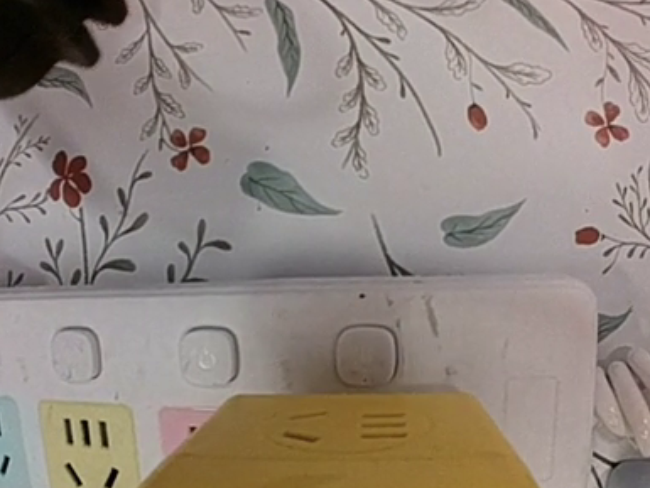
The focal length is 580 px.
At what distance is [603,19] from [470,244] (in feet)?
0.288

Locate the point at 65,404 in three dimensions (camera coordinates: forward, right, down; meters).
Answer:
(0.155, -0.078, 0.046)

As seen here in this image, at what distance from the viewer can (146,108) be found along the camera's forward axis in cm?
18.3

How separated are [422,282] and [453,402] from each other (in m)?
0.037

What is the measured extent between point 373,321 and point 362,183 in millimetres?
48

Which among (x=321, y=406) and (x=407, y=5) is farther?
(x=407, y=5)

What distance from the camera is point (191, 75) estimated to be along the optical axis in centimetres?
18.1

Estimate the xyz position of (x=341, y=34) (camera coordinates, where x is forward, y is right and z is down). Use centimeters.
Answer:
(17.5, 0.5, -6.6)

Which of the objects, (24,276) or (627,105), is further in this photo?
(24,276)

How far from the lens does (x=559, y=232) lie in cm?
16.5

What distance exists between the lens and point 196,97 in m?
0.181

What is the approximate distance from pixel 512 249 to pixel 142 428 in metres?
0.120

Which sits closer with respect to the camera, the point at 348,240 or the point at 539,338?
the point at 539,338

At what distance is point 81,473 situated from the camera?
0.506 ft

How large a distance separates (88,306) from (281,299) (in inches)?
2.22

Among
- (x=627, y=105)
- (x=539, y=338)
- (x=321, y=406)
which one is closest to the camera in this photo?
(x=321, y=406)

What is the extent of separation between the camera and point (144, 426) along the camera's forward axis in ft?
0.497

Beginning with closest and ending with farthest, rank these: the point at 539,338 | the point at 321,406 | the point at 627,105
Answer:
the point at 321,406
the point at 539,338
the point at 627,105

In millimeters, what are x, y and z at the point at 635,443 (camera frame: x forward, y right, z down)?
(140, 89, 55)

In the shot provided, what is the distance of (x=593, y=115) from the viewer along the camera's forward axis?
164mm

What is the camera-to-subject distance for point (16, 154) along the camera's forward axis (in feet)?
0.625

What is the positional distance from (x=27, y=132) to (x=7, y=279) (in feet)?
0.178

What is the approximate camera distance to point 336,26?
6.89 inches
